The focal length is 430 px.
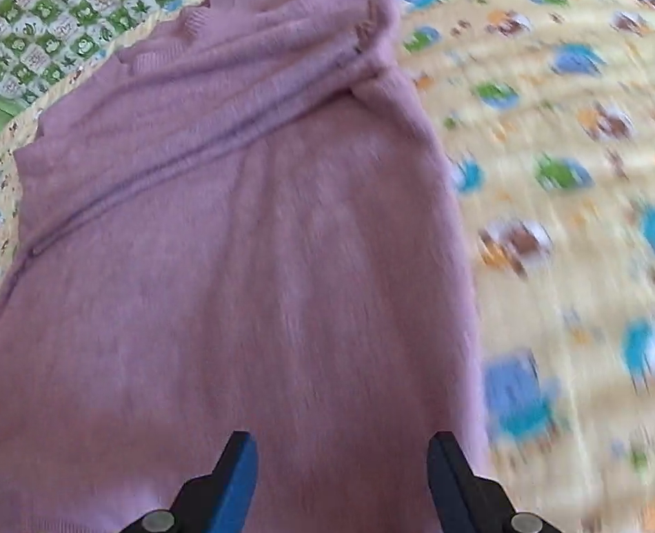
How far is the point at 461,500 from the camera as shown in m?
0.077

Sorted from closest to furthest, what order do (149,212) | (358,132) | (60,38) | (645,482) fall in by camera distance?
(645,482), (358,132), (149,212), (60,38)

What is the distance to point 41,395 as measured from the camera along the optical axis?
0.231m

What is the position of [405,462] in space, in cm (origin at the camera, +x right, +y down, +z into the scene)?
(2.5, 6.3, 12.6)

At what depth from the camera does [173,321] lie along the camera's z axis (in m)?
0.212

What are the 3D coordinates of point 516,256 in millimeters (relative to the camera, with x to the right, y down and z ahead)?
(71, -6, 150)

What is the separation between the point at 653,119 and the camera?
0.484 feet

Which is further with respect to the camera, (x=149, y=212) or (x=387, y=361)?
(x=149, y=212)

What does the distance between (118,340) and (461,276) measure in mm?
191

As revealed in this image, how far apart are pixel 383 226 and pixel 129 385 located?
0.153 metres

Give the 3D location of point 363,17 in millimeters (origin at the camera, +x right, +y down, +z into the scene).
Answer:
(23, -175, 259)

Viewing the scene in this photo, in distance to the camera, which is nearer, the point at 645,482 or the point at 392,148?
the point at 645,482

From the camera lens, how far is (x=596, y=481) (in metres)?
0.098

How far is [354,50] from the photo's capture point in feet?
0.810

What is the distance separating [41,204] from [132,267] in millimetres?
200

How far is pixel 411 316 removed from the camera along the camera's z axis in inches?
5.92

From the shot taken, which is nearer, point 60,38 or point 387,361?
point 387,361

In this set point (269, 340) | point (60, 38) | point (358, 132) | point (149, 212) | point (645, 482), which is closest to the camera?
point (645, 482)

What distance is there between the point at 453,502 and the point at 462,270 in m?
0.087

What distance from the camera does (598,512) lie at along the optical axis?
92 mm

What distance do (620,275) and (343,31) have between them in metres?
0.232

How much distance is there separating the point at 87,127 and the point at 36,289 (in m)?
0.177

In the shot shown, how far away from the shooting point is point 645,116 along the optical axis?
0.492ft
